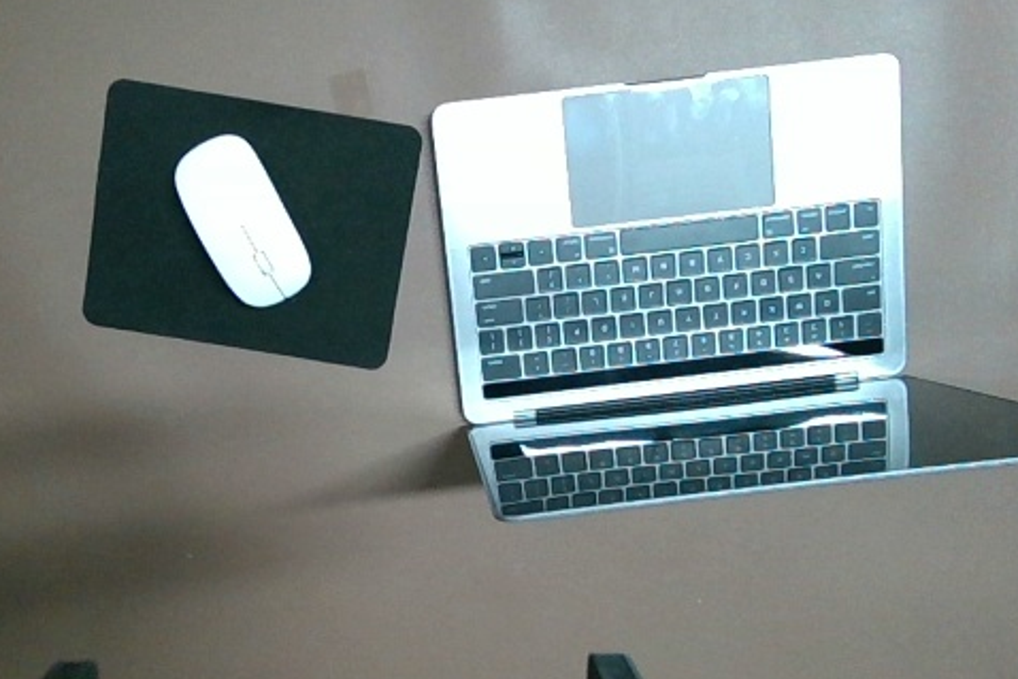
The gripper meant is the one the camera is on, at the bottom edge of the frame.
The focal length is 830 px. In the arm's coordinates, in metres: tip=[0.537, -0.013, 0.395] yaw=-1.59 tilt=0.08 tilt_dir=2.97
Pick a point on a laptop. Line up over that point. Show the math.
Laptop: pixel (676, 254)
Going straight down, the gripper lands at: (392, 361)
Error right in the picture ≈ 0.188 m
Error up in the picture ≈ 0.069 m
Picture right, in the arm's axes = (cos(yaw), sin(yaw)) = (cos(-1.59), sin(-1.59)) = (-0.019, -1.000)
Picture up, in the arm's axes = (-sin(yaw), cos(yaw)) = (1.000, -0.019)
Move = error right × picture right + error up × picture up = 0.188 × (-0.019, -1.000) + 0.069 × (1.000, -0.019) = (0.065, -0.189) m
Goal = tip + move = (0.537, -0.013) + (0.065, -0.189) = (0.602, -0.202) m
Length of the move = √(0.065² + (-0.189)²) = 0.200 m
Lined up already (within 0.02 m)? 0.200 ≥ 0.02, so no
